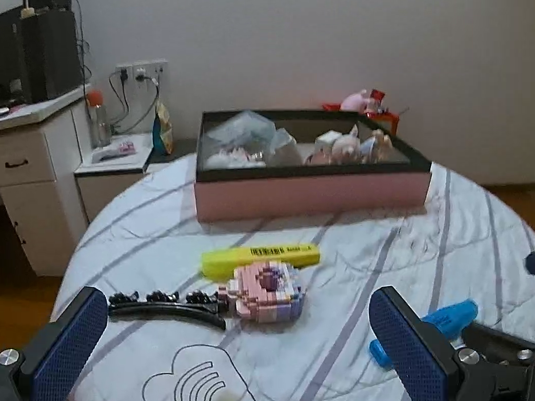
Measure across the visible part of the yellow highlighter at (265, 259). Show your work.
Real span ≈ 10.4 cm
Endpoints: (201, 268), (319, 252)
Span in the image = √((319 - 201)² + (268 - 252)²) = 119 px
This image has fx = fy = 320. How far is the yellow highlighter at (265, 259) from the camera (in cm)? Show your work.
Depth = focal length × real span / span in the image = 320 × 10.4 / 119 = 28.0 cm
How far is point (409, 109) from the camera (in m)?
1.501
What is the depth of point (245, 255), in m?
0.263
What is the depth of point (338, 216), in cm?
33.6
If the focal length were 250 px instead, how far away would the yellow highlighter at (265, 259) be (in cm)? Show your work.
Depth = focal length × real span / span in the image = 250 × 10.4 / 119 = 21.8 cm
